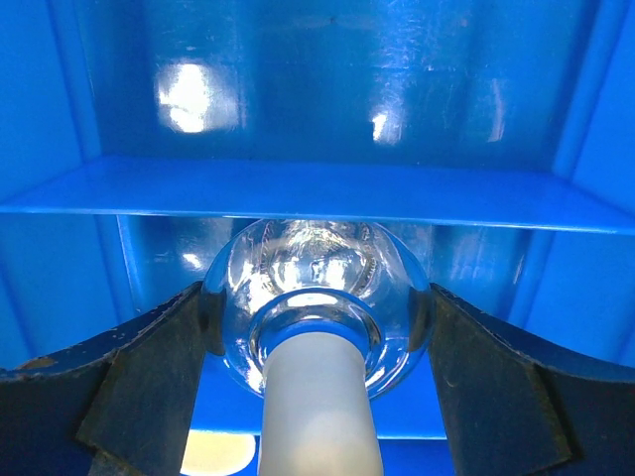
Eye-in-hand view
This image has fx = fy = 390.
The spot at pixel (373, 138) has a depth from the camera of 15.1cm.
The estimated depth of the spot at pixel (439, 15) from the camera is 13.3cm.
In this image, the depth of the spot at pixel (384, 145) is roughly 15.2cm.
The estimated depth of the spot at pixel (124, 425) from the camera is 8.1cm.
